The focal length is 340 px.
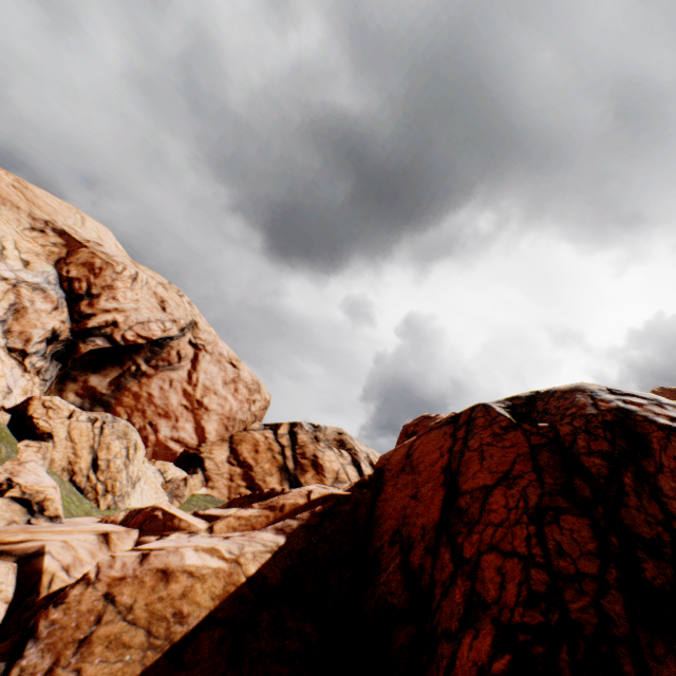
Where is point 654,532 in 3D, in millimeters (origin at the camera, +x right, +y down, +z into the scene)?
(8182, 5040, 8742)

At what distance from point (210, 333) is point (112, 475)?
2233 cm

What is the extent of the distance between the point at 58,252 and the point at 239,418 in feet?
82.4

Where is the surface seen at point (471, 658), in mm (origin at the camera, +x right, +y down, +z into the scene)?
(3048, 7313, 7711)

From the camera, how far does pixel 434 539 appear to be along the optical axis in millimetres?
11375

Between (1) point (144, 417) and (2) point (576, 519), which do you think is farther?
(1) point (144, 417)

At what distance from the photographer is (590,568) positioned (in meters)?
8.27

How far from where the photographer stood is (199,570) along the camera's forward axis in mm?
10188

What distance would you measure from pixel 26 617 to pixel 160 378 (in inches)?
1145

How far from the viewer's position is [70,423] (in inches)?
877

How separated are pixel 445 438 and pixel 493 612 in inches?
291

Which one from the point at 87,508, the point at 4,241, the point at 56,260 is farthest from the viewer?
the point at 56,260

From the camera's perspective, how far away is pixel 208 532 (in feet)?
50.6

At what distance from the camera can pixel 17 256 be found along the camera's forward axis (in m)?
28.3

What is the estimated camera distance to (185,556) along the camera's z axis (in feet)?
34.1

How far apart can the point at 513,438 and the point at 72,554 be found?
1643cm

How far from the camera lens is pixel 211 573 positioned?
33.8 feet

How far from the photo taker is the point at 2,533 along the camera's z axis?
12805 mm

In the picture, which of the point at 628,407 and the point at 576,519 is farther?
the point at 628,407

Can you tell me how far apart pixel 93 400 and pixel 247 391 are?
645 inches

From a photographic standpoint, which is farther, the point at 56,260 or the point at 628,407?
the point at 56,260

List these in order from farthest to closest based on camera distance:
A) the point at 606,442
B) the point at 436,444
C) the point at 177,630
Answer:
the point at 436,444
the point at 606,442
the point at 177,630

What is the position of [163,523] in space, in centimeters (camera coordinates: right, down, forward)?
(-842, 893, 1628)
